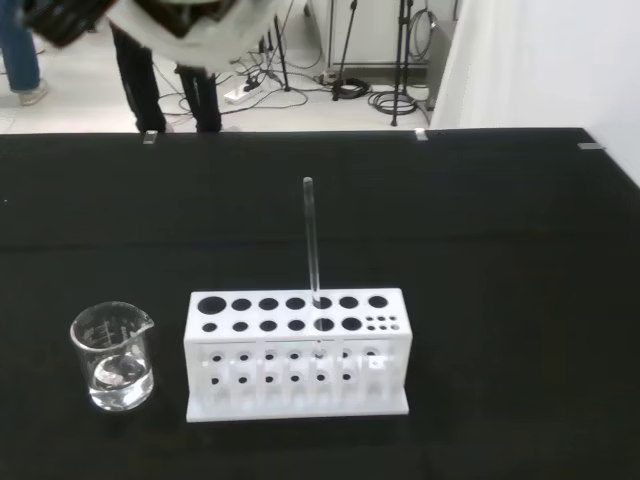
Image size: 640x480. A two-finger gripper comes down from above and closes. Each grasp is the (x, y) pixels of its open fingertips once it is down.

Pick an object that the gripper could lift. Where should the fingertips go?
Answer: [[68, 357], [161, 330]]

